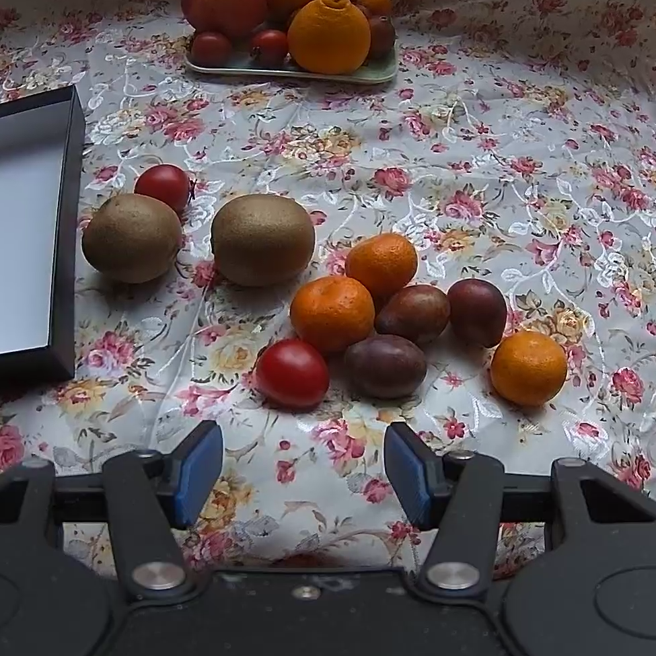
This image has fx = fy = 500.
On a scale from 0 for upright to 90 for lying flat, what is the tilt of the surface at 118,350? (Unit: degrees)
90 deg
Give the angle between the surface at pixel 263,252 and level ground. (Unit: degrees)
50 deg
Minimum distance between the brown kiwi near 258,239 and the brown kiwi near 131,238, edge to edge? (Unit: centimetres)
2.0 centimetres
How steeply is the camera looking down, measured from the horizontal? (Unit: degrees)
62 deg
